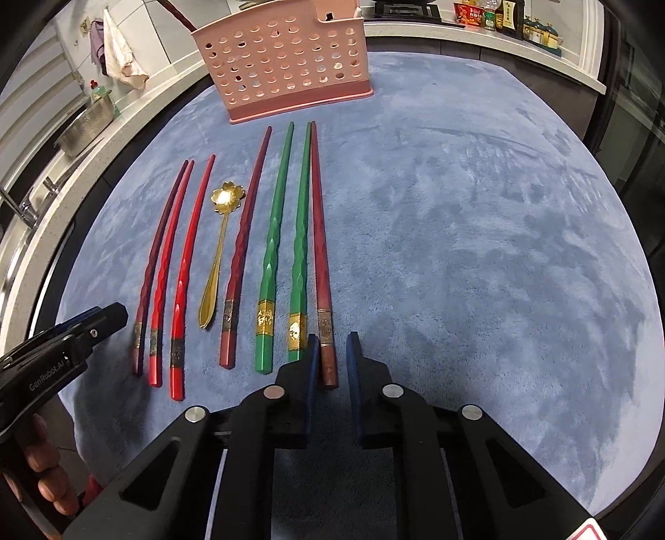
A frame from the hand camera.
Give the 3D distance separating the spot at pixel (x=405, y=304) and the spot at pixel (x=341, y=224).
6.6 centimeters

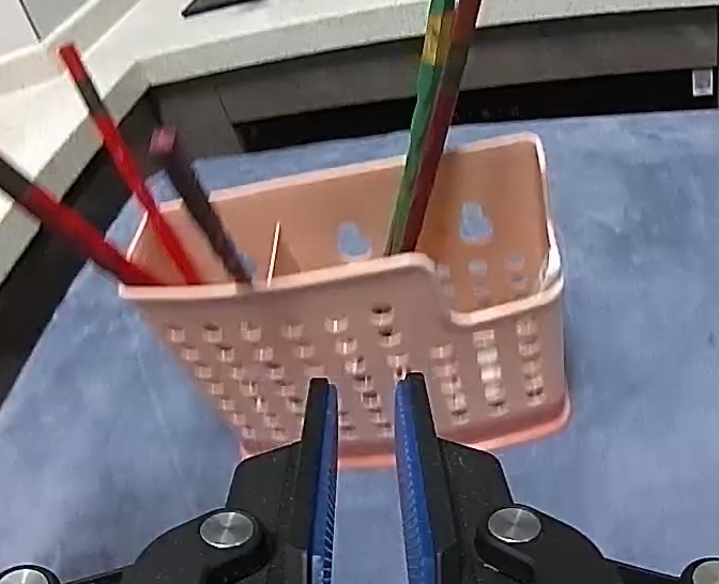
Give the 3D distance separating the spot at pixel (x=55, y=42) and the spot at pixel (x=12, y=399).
53.2 centimeters

